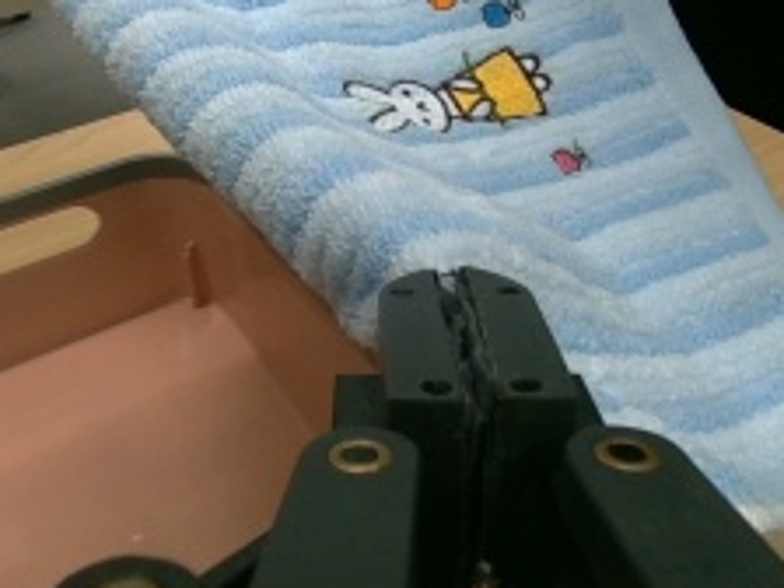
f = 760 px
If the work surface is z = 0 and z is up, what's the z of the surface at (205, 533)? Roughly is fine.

It's 0 millimeters up.

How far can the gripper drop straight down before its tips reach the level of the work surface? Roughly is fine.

I'd estimate 199 millimeters.

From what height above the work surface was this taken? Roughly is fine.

It's 281 millimeters up.

